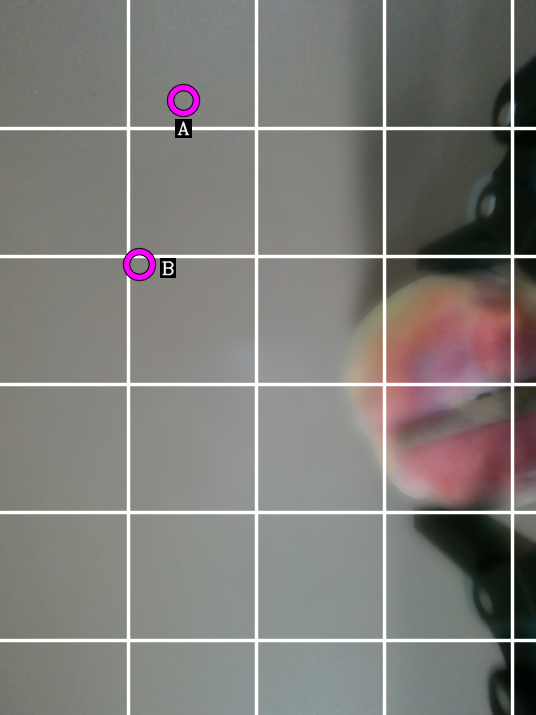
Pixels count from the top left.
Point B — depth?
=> Roughly 7.4 inches
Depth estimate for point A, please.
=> Roughly 6.9 inches
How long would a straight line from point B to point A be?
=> Roughly 2.7 inches
